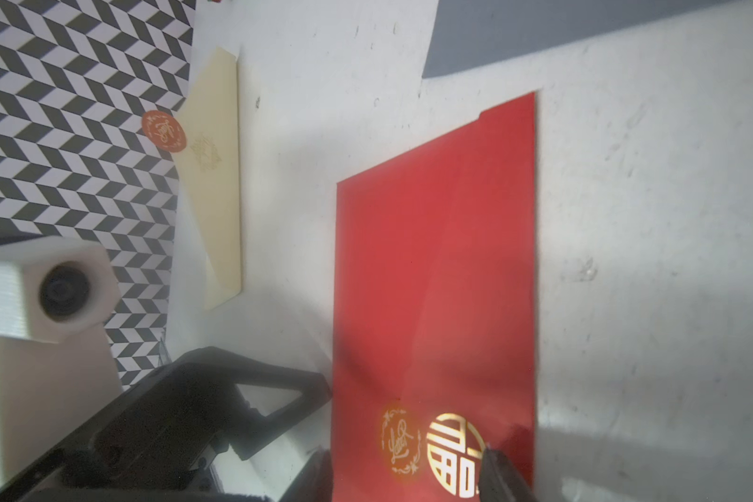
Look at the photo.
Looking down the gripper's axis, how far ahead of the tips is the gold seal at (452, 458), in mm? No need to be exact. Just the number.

11

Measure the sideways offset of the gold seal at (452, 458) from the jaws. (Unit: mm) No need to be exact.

right: 22

